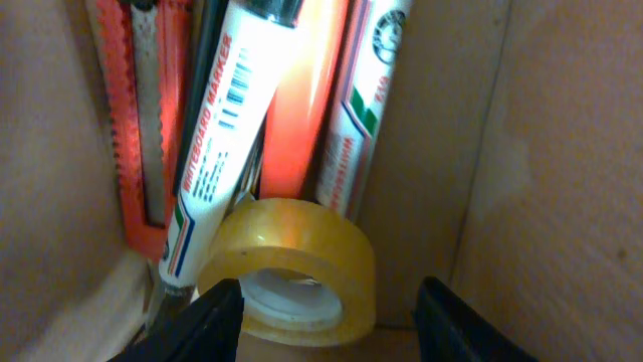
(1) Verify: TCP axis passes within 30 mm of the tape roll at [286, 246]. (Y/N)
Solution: Y.
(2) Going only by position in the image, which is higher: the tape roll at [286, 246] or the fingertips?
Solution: The tape roll at [286, 246].
